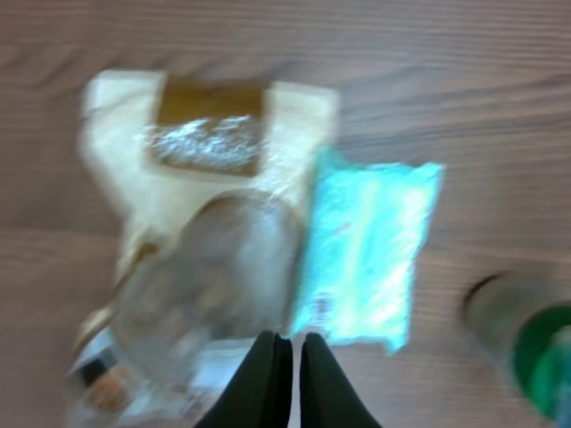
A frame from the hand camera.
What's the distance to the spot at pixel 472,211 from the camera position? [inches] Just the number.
10.5

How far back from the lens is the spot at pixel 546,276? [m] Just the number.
0.273

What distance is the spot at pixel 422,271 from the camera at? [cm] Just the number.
27.3

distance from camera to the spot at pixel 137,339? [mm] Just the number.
235

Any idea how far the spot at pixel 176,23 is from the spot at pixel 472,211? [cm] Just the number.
23.6

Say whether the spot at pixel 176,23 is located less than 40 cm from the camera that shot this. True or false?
True.

